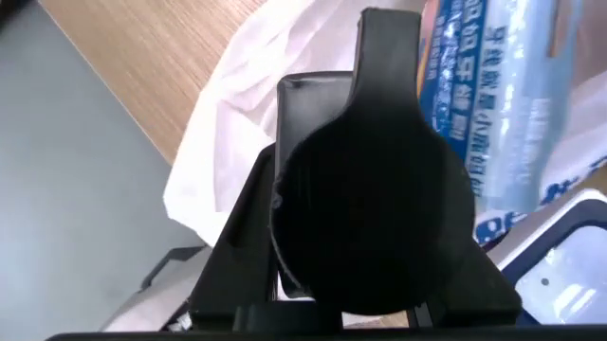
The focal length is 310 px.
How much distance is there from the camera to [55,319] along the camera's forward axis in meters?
1.055

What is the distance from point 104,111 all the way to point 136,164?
0.261 meters

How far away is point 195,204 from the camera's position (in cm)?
19.6

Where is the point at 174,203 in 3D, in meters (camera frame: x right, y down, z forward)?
(-0.083, 0.021, 0.201)

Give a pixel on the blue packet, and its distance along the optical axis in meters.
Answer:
(513, 113), 0.111 meters

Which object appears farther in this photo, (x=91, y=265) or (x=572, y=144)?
(x=91, y=265)

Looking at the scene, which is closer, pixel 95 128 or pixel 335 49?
pixel 335 49

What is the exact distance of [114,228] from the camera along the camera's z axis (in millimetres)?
1093

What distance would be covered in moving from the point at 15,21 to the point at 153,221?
1.094 meters

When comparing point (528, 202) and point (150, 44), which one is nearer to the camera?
point (528, 202)

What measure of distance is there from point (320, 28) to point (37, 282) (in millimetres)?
1372

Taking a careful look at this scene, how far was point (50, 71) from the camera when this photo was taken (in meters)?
1.242

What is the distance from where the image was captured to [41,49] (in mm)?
1267

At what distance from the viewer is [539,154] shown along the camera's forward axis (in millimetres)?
106

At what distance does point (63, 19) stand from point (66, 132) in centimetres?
105.5

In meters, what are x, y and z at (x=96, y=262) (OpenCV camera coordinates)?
(-0.725, 0.323, 1.076)

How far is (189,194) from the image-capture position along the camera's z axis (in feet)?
0.656

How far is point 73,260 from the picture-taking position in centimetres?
108.7
